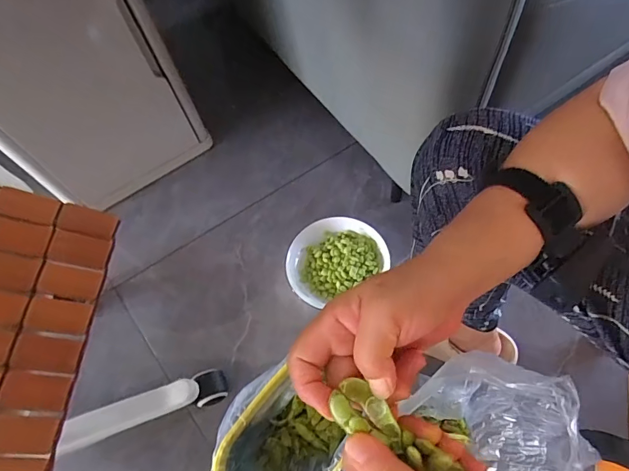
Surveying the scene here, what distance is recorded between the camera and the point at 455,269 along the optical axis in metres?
0.25

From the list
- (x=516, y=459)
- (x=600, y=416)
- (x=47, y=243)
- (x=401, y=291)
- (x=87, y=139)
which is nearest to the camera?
(x=401, y=291)

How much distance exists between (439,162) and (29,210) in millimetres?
337

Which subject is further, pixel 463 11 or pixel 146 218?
pixel 146 218

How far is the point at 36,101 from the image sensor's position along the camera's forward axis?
1274mm

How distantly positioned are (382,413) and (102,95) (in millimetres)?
1314

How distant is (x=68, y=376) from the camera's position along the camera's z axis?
0.33m

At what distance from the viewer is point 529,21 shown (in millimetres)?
536

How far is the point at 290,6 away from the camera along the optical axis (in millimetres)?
690

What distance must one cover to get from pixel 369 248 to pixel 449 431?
0.34 metres

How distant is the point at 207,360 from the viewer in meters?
0.73

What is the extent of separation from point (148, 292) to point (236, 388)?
23.6 cm

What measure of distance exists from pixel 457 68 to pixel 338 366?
1.456 ft

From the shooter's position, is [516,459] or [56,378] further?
[516,459]

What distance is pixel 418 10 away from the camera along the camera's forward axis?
472mm

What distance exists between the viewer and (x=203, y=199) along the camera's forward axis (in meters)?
0.89

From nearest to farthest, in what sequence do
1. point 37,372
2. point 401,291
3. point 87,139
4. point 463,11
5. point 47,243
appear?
point 401,291 < point 37,372 < point 47,243 < point 463,11 < point 87,139

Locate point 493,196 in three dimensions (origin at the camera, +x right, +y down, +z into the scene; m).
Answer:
(0.127, -0.027, 0.282)

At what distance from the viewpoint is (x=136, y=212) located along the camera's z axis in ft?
3.01

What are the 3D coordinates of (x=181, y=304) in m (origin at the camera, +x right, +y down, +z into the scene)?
(-0.229, 0.127, 0.773)

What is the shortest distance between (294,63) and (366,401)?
71.7cm

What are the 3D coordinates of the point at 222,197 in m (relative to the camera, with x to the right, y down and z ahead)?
(-0.179, -0.072, 0.896)

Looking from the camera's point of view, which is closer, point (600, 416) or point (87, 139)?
point (600, 416)
